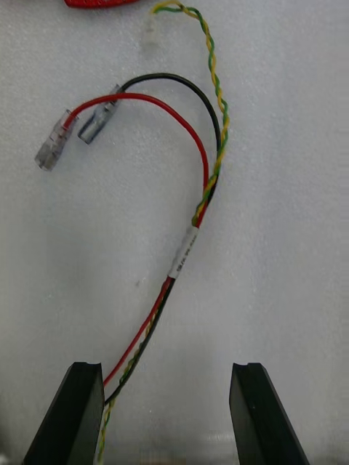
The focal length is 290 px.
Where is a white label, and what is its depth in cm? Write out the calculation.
Location: (181, 257)
Edges: (172, 277), (194, 227)
Span in the image = sqrt((194 - 172)**2 + (277 - 227)**2) = 55 px
True span ~ 2.3 cm
Distance from the camera = focal length * true span / span in the image = 290 * 2.3 / 55 = 12.1 cm
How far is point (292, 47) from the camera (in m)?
0.104
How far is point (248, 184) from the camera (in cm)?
11.9
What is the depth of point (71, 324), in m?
0.131
